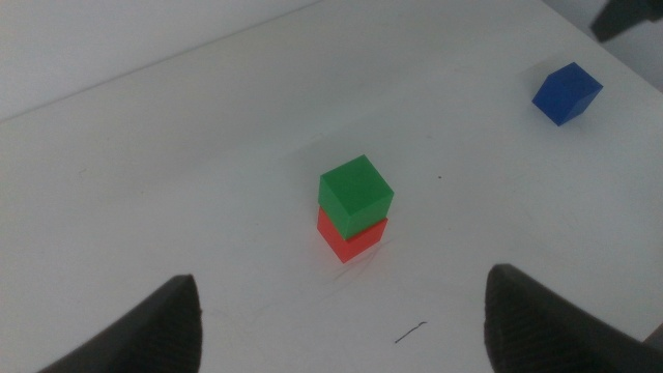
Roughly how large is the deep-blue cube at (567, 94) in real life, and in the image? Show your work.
True size ≈ 6.5 cm
Edge pixels: (547, 77), (584, 109)
Size in pixels = √((584 − 547)² + (109 − 77)²) = 49 px
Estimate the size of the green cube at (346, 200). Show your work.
True size ≈ 6.5 cm
Edge pixels: (326, 214), (381, 177)
Size in pixels = √((381 − 326)² + (214 − 177)²) = 66 px
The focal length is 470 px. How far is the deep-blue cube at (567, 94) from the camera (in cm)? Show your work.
Distance from the camera = focal length × true size / size in pixels = 470 × 6.5 / 49 = 62.3 cm
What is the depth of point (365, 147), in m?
0.586
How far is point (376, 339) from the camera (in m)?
0.458
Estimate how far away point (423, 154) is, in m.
0.582
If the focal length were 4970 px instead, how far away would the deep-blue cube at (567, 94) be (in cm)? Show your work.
Distance from the camera = focal length × true size / size in pixels = 4970 × 6.5 / 49 = 659.3 cm
